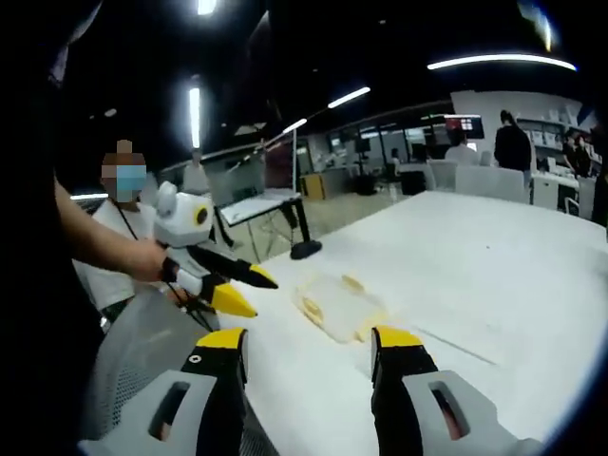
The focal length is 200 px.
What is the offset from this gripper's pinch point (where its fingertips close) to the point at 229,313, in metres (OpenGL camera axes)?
(-0.095, -0.031, -0.071)

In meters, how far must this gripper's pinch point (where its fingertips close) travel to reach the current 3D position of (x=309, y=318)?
0.226

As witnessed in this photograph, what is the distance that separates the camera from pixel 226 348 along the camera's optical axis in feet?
0.256

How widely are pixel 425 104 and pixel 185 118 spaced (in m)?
5.476

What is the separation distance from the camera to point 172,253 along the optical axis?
0.207 metres

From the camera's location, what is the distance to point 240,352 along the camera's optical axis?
77mm

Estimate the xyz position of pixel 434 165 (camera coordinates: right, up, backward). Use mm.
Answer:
(1313, 700, -1674)

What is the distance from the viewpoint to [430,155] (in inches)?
150.89

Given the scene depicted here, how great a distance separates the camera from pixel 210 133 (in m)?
4.126

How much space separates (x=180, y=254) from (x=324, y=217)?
11.220 feet

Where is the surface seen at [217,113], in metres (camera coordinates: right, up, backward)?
(-1.858, 2.524, -3.368)

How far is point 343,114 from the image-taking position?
4548 millimetres

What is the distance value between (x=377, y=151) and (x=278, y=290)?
4.975 meters

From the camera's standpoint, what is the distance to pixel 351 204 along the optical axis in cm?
405.1

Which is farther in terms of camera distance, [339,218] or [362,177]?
[362,177]

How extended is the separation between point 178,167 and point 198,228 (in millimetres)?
5449

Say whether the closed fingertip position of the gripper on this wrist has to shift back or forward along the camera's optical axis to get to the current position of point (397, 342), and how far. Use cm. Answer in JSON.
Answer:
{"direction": "back", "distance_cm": 4.8}

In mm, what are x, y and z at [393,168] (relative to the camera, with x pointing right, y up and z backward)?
(2128, 1594, -4393)

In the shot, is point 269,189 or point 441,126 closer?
point 269,189

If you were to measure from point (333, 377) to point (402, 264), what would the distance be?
302 millimetres

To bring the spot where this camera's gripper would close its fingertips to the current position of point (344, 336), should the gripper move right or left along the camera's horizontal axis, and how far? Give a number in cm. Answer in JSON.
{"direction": "right", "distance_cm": 4.6}

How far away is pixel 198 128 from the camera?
3.497 metres

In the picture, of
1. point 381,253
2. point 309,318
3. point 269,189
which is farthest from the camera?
point 269,189

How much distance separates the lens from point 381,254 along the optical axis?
489mm

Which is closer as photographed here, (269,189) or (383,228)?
(383,228)

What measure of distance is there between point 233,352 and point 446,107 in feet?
19.185

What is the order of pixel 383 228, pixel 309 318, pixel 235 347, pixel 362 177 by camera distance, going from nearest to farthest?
pixel 235 347, pixel 309 318, pixel 383 228, pixel 362 177
